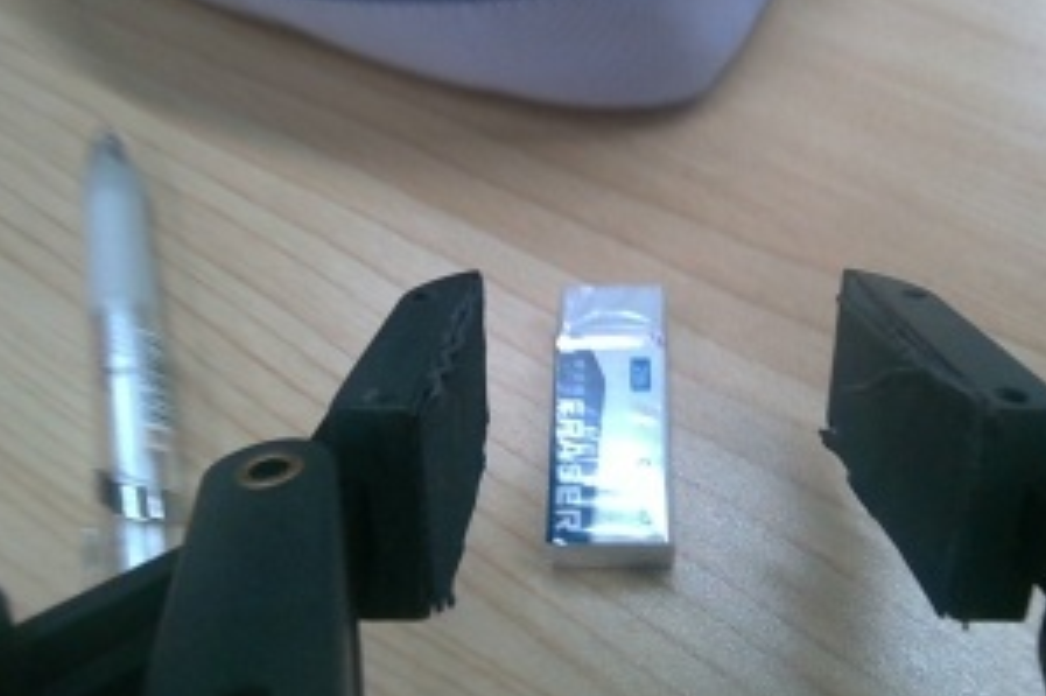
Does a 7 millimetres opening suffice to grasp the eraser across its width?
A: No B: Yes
A
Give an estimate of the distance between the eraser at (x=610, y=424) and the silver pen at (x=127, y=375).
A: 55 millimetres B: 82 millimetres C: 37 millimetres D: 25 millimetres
B
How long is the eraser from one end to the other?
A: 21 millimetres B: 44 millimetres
B
